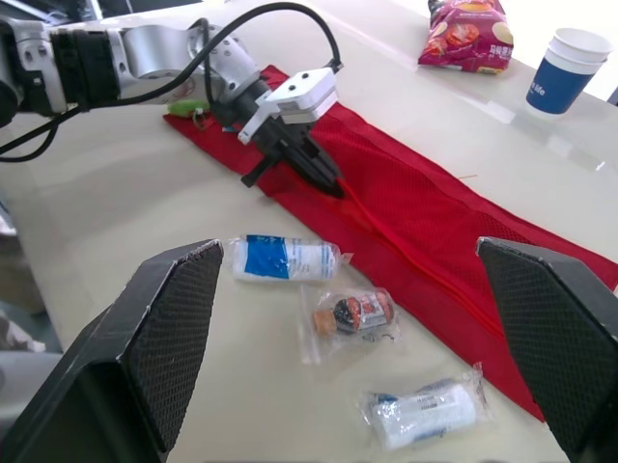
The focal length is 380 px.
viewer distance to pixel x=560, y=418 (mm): 70
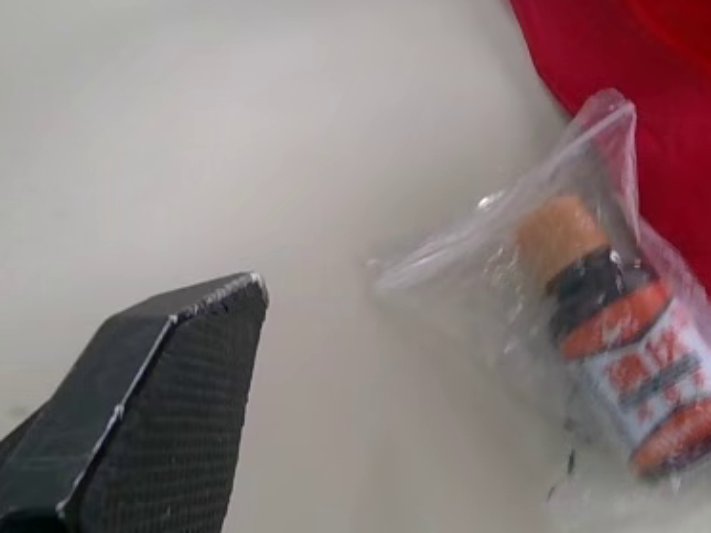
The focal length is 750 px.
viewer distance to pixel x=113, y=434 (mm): 64
